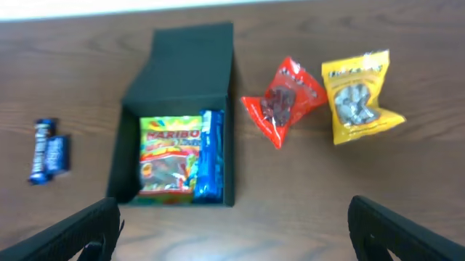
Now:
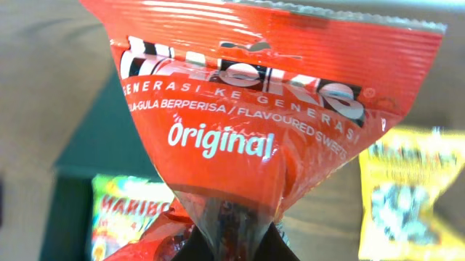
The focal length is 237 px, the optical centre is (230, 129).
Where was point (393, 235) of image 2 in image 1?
[352, 121]
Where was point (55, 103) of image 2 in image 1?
[108, 82]
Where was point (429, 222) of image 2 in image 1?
[374, 109]
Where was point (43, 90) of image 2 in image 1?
[98, 75]
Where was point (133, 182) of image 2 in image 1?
[169, 120]
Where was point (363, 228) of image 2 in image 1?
[333, 124]
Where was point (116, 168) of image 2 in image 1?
[162, 95]
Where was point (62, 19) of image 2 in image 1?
[111, 31]
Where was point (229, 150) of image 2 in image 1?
out of view
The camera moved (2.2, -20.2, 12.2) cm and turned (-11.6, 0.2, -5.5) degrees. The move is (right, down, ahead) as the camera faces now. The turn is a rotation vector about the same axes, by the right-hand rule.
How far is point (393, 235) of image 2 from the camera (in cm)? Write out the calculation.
Same point in image 1: (352, 121)
Lens distortion: small
Without the rotation = (352, 121) rotated by (11.6, -0.2, 5.5) degrees = (356, 84)
Shift in y = 84 - 235 = -151 px
Pixels from centre = 84 - 129 = -45 px
Depth = (focal length × move down - pixels from centre × move ahead) / shift = (237 × (-20.2) - (-45) × 12.2) / (-151) = (-4787.4 - (-549)) / (-151) = -4238.4 / (-151) = 28.1 cm
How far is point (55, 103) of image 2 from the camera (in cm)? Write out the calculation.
Same point in image 1: (108, 82)
Lens distortion: small
Without the rotation = (108, 82) rotated by (11.6, -0.2, 5.5) degrees = (106, 16)
Shift in y = 16 - 103 = -87 px
Pixels from centre = 16 - 129 = -113 px
Depth = (focal length × move down - pixels from centre × move ahead) / shift = (237 × (-20.2) - (-113) × 12.2) / (-87) = (-4787.4 - (-1378.6)) / (-87) = -3408.8 / (-87) = 39.2 cm
